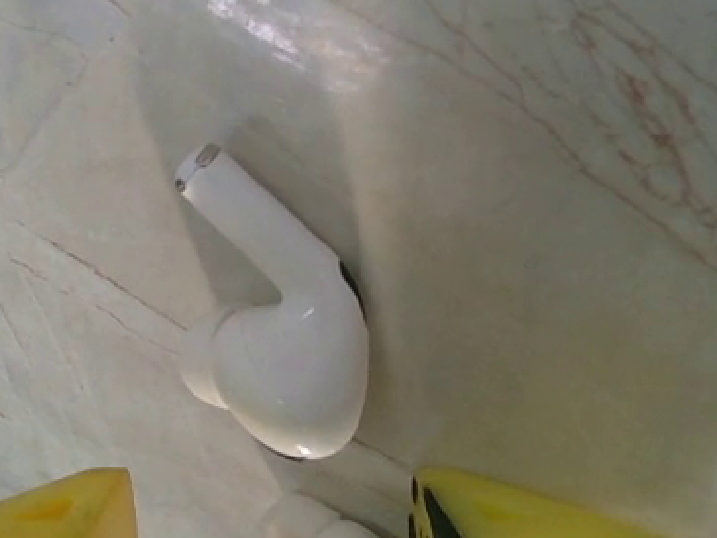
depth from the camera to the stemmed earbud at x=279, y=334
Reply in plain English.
7.9 cm, roughly.

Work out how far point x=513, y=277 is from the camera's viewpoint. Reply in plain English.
Estimated at 7.4 cm.

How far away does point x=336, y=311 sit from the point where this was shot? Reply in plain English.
7.9 cm or so.

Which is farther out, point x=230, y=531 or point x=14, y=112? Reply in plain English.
Point x=230, y=531, I'd say.

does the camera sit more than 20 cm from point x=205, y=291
Nope.

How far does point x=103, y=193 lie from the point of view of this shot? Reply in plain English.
9.1 cm or so.

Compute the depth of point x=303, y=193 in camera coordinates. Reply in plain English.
Estimated at 7.9 cm.

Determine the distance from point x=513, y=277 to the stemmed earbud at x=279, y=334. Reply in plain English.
Around 2.4 cm, point to point.

